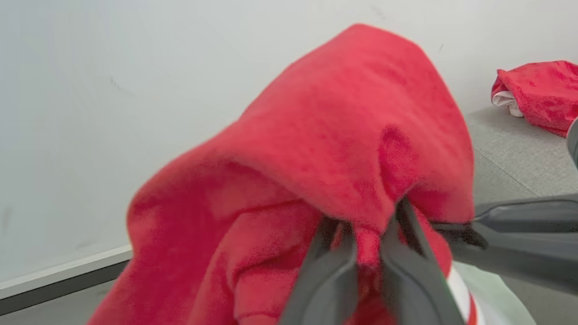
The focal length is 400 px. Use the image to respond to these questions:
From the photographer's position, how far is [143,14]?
58.2cm

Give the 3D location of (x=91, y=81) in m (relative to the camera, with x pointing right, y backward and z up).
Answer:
(-0.272, -0.608, 0.114)

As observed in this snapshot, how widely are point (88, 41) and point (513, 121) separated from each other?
24.12 inches

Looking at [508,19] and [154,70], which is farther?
[508,19]

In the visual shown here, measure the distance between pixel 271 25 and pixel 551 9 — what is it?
69.0cm

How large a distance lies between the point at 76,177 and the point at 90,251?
16.2 cm

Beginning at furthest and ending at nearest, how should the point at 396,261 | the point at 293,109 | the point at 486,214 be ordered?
1. the point at 486,214
2. the point at 293,109
3. the point at 396,261

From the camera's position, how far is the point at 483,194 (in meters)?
0.517

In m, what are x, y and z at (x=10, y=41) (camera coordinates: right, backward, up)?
(-0.342, -0.548, 0.151)

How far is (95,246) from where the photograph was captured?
2.507 feet

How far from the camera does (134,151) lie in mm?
689

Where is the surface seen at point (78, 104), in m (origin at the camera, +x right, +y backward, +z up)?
(-0.294, -0.619, 0.083)

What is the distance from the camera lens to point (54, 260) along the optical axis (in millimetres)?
749

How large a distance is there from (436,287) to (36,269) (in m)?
0.828

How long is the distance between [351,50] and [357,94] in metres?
0.021

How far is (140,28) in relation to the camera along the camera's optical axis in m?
0.590

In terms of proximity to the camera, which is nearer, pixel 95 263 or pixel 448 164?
pixel 448 164

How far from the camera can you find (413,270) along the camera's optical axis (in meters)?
0.077

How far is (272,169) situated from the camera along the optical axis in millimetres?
95

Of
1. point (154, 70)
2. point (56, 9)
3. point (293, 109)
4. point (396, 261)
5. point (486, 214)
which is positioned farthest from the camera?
point (154, 70)

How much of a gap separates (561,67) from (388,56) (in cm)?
59.1

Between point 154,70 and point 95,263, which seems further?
point 95,263

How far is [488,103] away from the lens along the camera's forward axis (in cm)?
94.2
